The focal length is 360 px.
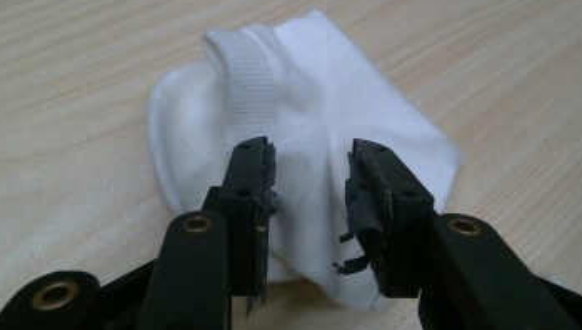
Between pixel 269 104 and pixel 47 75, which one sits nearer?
pixel 269 104

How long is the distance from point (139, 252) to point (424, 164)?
90 mm

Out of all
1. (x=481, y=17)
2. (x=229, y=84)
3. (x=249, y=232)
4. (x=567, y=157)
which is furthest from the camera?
(x=481, y=17)

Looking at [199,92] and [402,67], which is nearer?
[199,92]

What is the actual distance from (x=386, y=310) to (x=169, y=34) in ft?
0.410

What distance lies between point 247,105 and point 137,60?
0.060 m

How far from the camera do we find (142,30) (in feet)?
0.452

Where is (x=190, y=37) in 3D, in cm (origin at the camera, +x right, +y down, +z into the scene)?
(-4.0, -5.1, 14.1)

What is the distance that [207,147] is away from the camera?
0.102 m

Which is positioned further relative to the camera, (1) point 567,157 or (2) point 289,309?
(1) point 567,157

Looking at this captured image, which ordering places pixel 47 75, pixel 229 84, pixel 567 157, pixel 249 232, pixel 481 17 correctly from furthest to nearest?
pixel 481 17 > pixel 567 157 > pixel 47 75 > pixel 229 84 > pixel 249 232

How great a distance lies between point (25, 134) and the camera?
0.370ft

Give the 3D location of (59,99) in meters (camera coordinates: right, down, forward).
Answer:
(-0.079, -0.022, 0.120)

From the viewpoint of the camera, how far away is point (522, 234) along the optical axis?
129 millimetres

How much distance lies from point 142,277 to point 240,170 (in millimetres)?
29

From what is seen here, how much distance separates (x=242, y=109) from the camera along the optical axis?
0.100m

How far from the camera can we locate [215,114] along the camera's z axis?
0.352 ft

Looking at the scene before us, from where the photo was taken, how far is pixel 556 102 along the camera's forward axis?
0.160m

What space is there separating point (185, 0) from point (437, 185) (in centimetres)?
12.2

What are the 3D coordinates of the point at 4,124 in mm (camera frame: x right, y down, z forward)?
(-93, -13, 113)

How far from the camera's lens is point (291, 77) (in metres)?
0.111

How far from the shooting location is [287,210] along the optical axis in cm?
9.6
